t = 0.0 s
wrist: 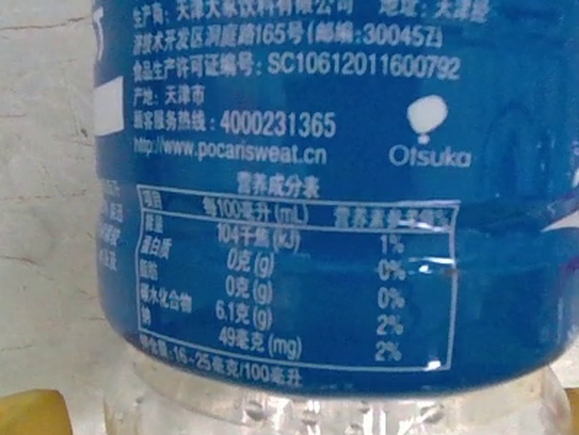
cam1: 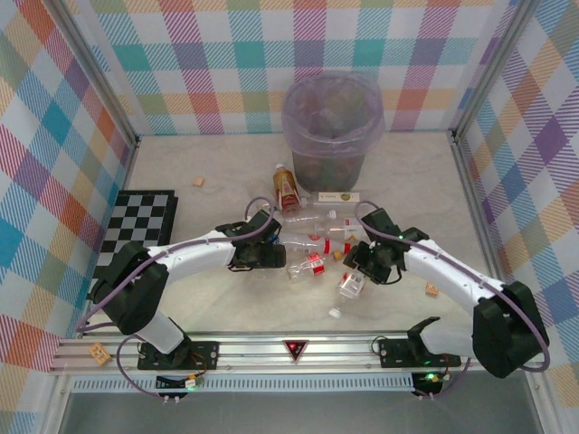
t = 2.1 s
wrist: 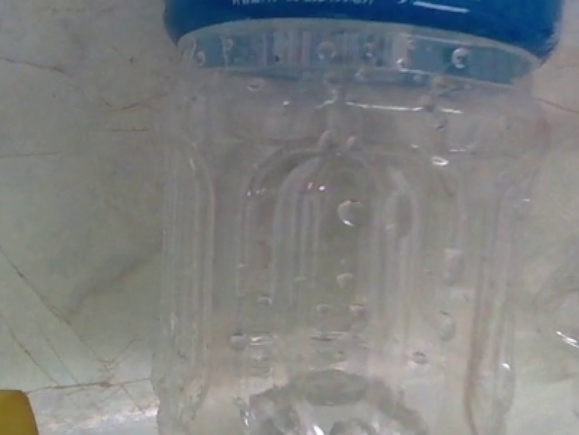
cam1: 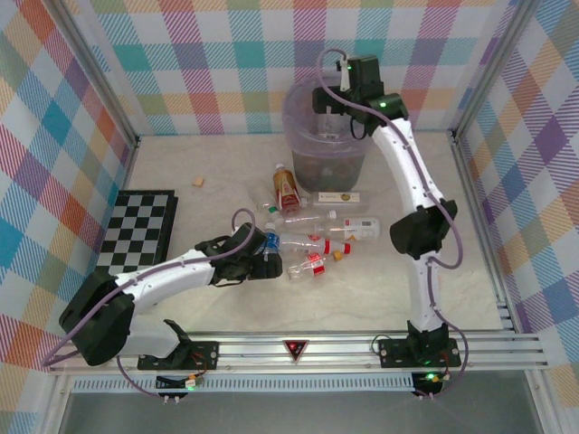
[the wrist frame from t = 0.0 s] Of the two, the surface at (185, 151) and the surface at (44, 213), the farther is the surface at (44, 213).
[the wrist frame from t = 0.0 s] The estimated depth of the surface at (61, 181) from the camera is 106 mm.
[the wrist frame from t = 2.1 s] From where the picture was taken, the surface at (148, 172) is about 122 mm away.
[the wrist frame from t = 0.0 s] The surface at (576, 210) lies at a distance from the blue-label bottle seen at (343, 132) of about 28 mm.
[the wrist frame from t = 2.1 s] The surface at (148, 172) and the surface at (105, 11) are 34 mm apart.
